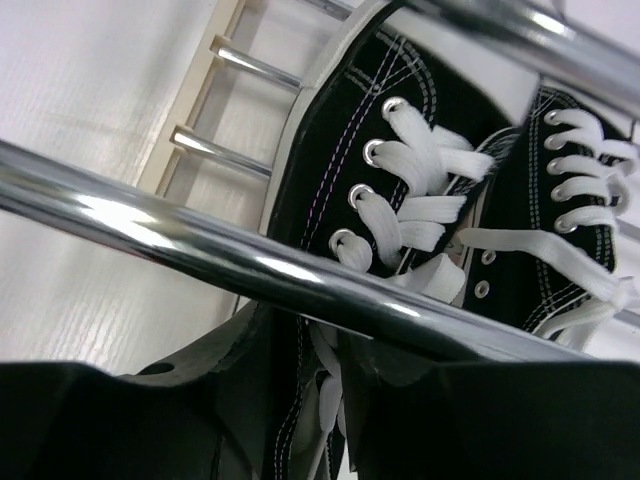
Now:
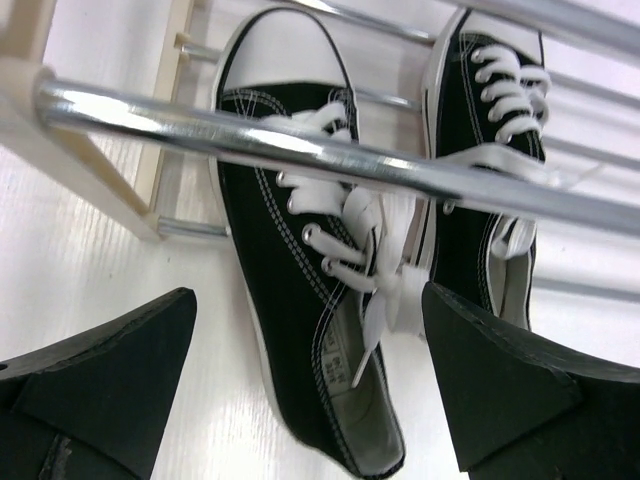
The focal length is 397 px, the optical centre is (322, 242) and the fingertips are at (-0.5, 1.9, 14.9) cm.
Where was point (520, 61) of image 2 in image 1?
[604, 132]
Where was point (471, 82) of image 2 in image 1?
[539, 147]
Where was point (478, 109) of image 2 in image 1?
[541, 181]
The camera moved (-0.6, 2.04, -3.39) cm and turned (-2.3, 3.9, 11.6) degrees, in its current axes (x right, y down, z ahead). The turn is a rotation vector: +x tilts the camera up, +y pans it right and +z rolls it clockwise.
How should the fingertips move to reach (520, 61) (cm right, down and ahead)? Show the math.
In image 1: (604, 132)
Lens distortion: small
Corrected for the turn = (604, 132) rotated by (2.3, -3.9, -11.6) degrees = (541, 69)
Disparity in x = 541 - 520 = 21 px
Pixels from centre = 541 - 322 = 219 px
Depth = (focal length * move right - pixels from centre * move ahead) / disparity = (397 * (-0.6) - 219 * (-3.39)) / 21 = (-238.2 - (-742.41)) / 21 = 504.21 / 21 = 24.0 cm
Right of the camera ≈ 12.2 cm
Down from the camera ≈ -11.1 cm
From the fingertips = (right, down, depth) - fingertips = (12.2, -11.1, 24.0) - (-0.5, 1.9, 14.9) = (12.7, -13.0, 9.1) cm
Between the fingers? no
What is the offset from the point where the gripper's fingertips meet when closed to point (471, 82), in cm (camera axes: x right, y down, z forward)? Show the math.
In image 1: (539, 147)
Lens distortion: small
Corrected for the turn = (539, 147) rotated by (2.3, -3.9, -11.6) degrees = (483, 95)
Disparity in y = 95 - 82 = 13 px
Pixels from centre = 95 - 242 = -147 px
Depth = (focal length * move down - pixels from centre * move ahead) / disparity = (397 * 2.04 - (-147) * (-3.39)) / 13 = (809.88 - 498.33) / 13 = 311.55 / 13 = 24.0 cm
Right of the camera ≈ 9.1 cm
Down from the camera ≈ -9.8 cm
From the fingertips = (right, down, depth) - fingertips = (9.1, -9.8, 24.0) - (-0.5, 1.9, 14.9) = (9.6, -11.7, 9.1) cm
Between the fingers? no
